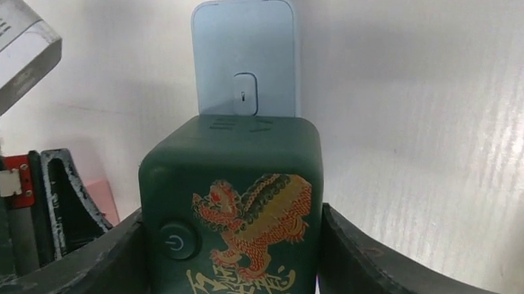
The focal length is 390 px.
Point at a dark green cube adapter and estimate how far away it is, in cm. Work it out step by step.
Position in the image: (231, 173)
Edges: (143, 212), (321, 218)
Size in pixels = √((321 − 143)² + (218 − 212)²) = 178 px
Actual size ≈ 5.2 cm
Distance = focal length × actual size / size in pixels = 390 × 5.2 / 178 = 11.4 cm
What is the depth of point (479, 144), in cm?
16.5
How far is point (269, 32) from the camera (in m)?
0.16
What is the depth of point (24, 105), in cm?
29.3
